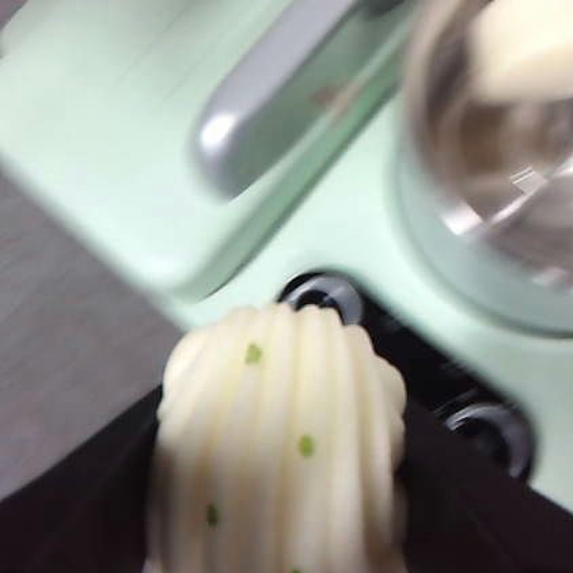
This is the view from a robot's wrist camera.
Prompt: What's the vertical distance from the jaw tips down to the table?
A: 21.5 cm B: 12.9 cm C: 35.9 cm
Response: A

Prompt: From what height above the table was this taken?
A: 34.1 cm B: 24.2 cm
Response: A

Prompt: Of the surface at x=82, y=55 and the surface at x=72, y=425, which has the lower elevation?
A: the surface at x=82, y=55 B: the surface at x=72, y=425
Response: B

